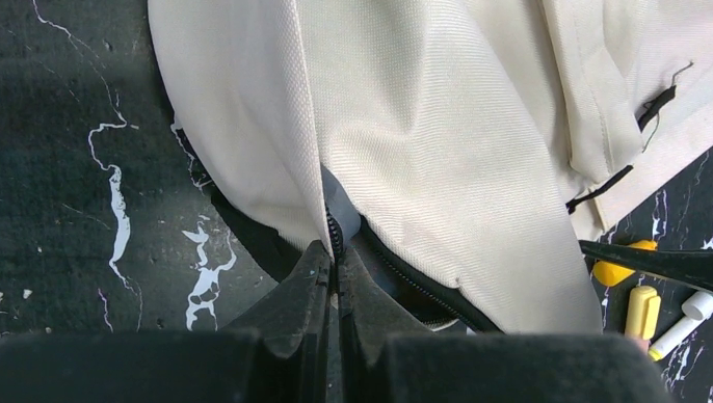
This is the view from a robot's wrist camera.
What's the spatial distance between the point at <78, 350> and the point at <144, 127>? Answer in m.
0.202
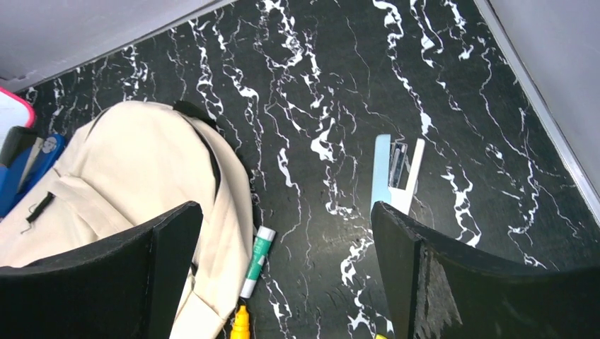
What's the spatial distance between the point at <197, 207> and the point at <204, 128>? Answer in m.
0.264
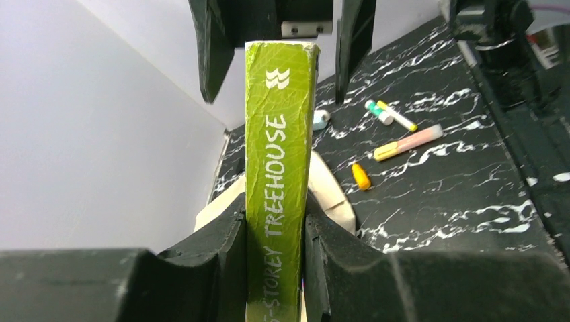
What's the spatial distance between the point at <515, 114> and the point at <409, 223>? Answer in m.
0.224
